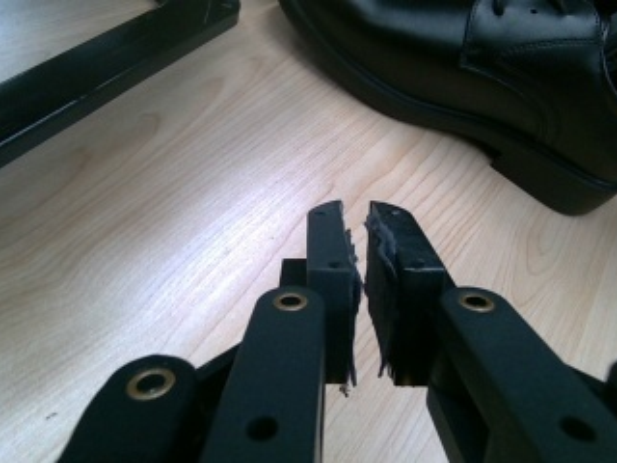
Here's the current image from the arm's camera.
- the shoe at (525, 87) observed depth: 25 cm
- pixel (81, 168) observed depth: 20 cm
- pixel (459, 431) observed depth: 7 cm
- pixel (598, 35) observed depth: 23 cm
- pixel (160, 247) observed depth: 20 cm
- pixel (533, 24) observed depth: 24 cm
